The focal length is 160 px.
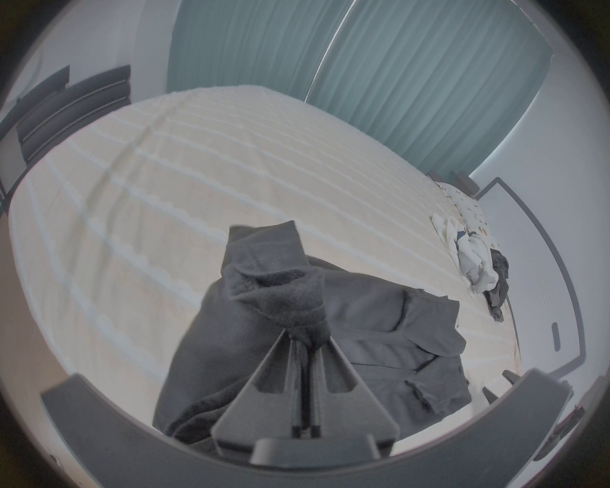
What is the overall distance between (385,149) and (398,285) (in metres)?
1.007

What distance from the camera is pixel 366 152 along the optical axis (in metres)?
0.639

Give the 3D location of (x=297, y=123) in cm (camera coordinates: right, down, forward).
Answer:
(-2.3, -44.0, 52.1)

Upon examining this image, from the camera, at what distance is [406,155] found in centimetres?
124.7

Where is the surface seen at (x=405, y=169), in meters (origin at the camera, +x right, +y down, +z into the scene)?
(0.583, -0.425, 0.799)

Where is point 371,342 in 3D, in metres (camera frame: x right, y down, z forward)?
(0.080, 0.117, 0.169)

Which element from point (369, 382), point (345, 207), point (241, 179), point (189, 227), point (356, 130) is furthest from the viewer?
point (356, 130)

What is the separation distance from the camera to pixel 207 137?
11.20 inches

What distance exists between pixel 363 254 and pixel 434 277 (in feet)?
0.717

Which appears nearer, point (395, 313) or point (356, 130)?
point (395, 313)

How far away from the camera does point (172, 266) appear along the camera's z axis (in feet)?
0.472

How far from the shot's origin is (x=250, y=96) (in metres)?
0.594

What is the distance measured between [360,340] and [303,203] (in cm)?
21.9

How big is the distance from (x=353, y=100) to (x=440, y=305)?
4.938ft

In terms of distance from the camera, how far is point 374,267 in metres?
0.256

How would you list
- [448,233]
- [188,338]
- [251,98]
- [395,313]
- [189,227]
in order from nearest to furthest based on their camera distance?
1. [188,338]
2. [189,227]
3. [395,313]
4. [448,233]
5. [251,98]

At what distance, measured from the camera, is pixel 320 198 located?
0.984 ft

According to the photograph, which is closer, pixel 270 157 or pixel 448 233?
pixel 270 157

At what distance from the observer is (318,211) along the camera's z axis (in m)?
0.278

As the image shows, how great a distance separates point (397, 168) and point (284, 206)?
2.472 feet

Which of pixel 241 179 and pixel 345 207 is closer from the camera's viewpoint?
pixel 241 179

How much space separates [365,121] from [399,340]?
1550 mm

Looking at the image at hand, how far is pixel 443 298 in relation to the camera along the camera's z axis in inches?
10.07
